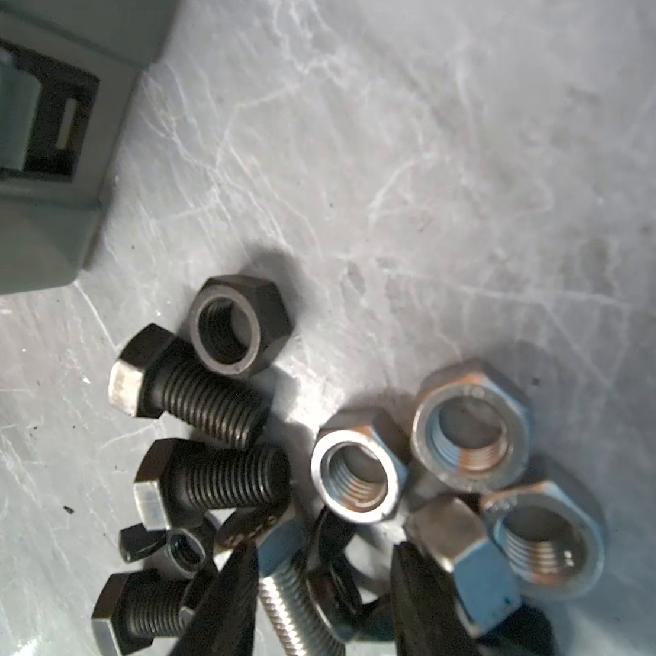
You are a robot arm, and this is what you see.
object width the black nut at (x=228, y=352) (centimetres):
2.7
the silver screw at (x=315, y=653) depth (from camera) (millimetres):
107
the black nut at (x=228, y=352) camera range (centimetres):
10.9
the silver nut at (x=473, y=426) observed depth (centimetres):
9.4
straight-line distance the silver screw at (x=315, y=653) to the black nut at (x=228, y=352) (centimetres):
8.0
